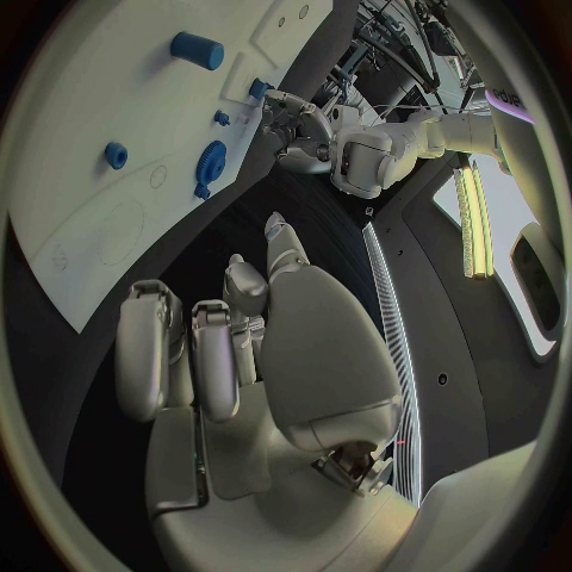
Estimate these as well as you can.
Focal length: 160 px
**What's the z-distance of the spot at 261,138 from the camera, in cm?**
Looks like 36.2 cm.

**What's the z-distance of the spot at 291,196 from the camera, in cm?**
Looks like 136.5 cm.

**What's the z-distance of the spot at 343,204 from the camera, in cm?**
Looks like 266.3 cm.

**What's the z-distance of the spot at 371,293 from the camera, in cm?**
Looks like 185.8 cm.

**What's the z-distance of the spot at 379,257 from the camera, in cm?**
Looks like 238.8 cm.

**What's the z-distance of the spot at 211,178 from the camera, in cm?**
Looks like 21.4 cm.

